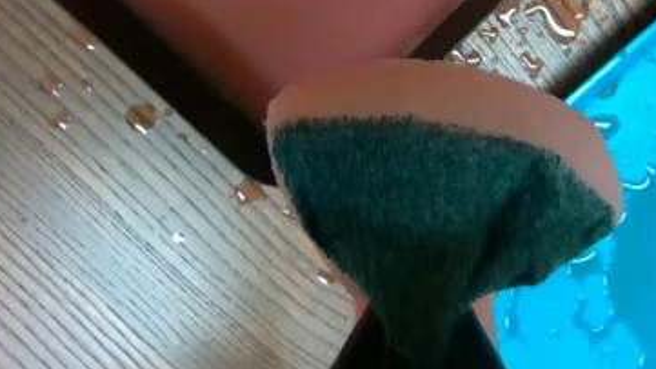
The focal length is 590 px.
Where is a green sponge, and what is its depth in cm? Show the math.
Location: (447, 209)
Opposite edges: (336, 262), (500, 136)
Apparent size = √((500 − 336)² + (262 − 136)²) = 207 px
Actual size ≈ 2.8 cm
Depth = focal length × actual size ÷ apparent size = 590 × 2.8 ÷ 207 = 8.0 cm
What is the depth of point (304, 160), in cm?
7.8
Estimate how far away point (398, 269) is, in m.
0.077
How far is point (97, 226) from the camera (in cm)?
26.9
